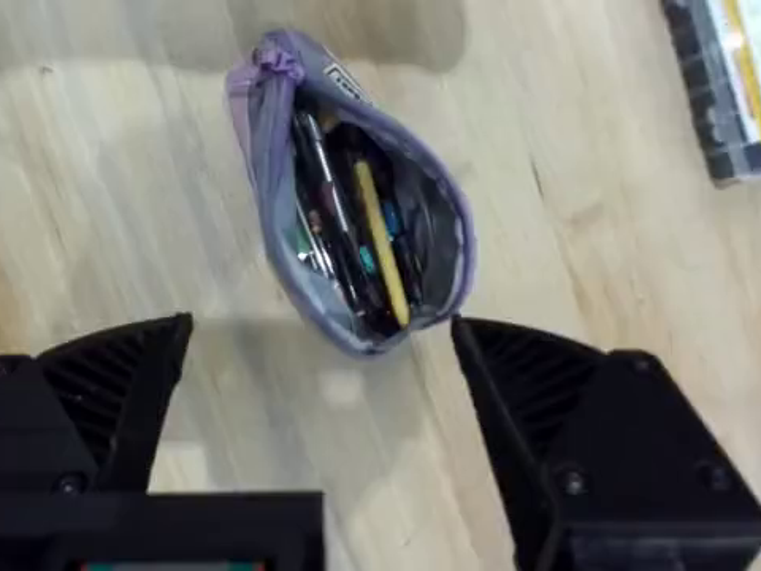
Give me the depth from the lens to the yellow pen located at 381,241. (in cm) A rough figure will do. 38 centimeters
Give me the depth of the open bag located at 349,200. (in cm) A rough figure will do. 38 centimeters
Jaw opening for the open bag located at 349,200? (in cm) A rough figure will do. 10 centimeters
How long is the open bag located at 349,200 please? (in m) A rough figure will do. 0.21 meters
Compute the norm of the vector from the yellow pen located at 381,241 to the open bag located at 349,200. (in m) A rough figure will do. 0.03 meters
